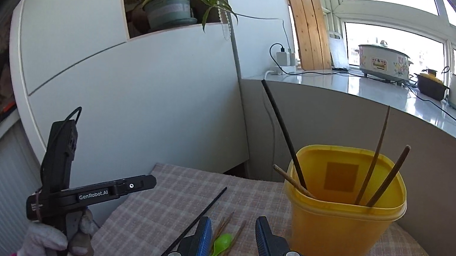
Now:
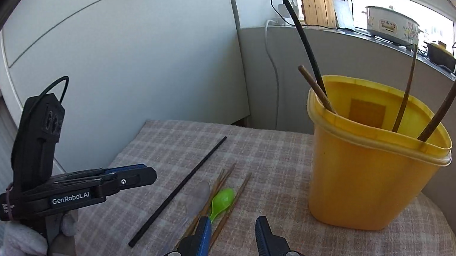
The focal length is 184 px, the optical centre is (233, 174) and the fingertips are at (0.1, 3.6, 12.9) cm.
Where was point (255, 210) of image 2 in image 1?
[248, 251]
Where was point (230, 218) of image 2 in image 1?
out of view
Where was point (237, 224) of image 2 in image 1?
out of view
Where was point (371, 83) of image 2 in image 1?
[344, 148]
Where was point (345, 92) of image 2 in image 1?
[322, 157]
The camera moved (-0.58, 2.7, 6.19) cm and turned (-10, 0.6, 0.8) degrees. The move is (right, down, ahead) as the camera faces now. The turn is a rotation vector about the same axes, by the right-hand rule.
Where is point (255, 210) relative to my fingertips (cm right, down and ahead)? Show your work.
In image 1: (248, 251)
Lens distortion: small
With the camera's turn undone = (248, 251) rotated by (10, -0.6, -0.8) degrees = (246, 215)
Shift in x = 246 − 255 = -9 px, too small to triangulate
Estimated depth ≈ 22.2 cm
Right of the camera = (x − centre x) × depth ÷ focal length = (255 − 233) × 22.2 ÷ 184 = 2.7 cm
Down from the camera = (y − centre y) × depth ÷ focal length = (210 − 174) × 22.2 ÷ 184 = 4.3 cm
Offset = (right, down, depth) − fingertips = (2.7, 4.3, 22.2) − (0.1, 3.6, 12.9) = (2.6, 0.7, 9.3) cm
Between the fingers? no
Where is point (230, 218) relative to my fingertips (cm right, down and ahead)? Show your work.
In image 1: out of view, so can't triangulate
Estimated depth ≈ 22.0 cm
Right of the camera = (x − centre x) × depth ÷ focal length = (230 − 233) × 22.0 ÷ 184 = -0.4 cm
Down from the camera = (y − centre y) × depth ÷ focal length = (218 − 174) × 22.0 ÷ 184 = 5.3 cm
Offset = (right, down, depth) − fingertips = (-0.4, 5.3, 22.0) − (0.1, 3.6, 12.9) = (-0.5, 1.7, 9.1) cm
Between the fingers? no
